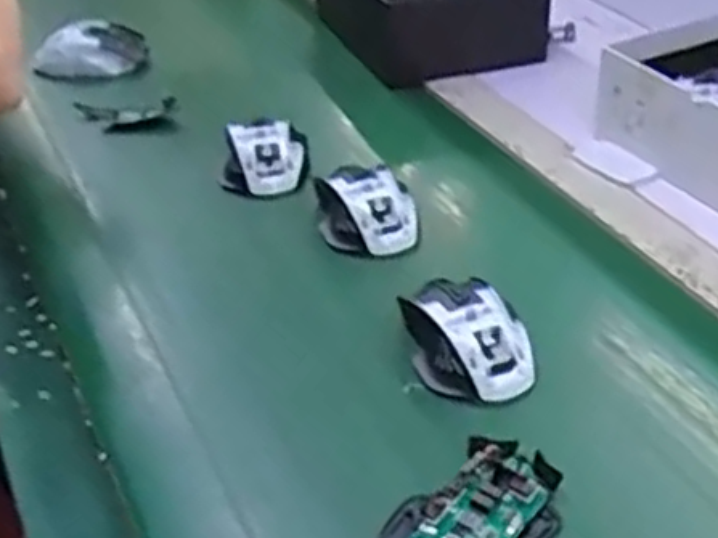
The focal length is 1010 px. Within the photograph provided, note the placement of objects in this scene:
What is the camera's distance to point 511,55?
1027 millimetres

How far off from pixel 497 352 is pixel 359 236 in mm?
169

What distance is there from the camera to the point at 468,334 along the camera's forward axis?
0.623 meters

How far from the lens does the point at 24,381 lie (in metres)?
0.650

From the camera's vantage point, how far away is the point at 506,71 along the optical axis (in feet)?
3.388

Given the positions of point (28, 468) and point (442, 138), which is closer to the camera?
point (28, 468)

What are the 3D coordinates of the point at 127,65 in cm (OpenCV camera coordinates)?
(-23.2, -20.6, 105.7)

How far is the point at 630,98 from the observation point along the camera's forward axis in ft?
2.754

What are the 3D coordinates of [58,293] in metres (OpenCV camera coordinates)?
(-0.209, 0.017, 0.732)

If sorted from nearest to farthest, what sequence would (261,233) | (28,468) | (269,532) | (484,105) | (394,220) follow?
(269,532) → (28,468) → (394,220) → (261,233) → (484,105)

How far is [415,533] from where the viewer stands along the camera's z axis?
0.522 meters

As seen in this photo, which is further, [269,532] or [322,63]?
[322,63]

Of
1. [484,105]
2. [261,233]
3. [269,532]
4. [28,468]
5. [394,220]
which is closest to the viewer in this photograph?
[269,532]

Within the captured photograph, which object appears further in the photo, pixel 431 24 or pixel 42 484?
pixel 431 24

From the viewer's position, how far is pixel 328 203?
2.542 ft

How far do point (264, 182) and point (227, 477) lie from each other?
0.325 metres

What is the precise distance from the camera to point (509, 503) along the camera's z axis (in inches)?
21.07

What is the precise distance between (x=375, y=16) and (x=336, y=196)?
30.6 centimetres

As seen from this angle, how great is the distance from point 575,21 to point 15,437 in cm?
77.7

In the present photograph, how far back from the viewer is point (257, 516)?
0.547 metres

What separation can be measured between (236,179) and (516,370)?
0.320 metres

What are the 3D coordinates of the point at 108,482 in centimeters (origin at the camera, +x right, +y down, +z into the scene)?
(-14.1, 12.1, 58.7)

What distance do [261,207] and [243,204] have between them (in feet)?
0.065
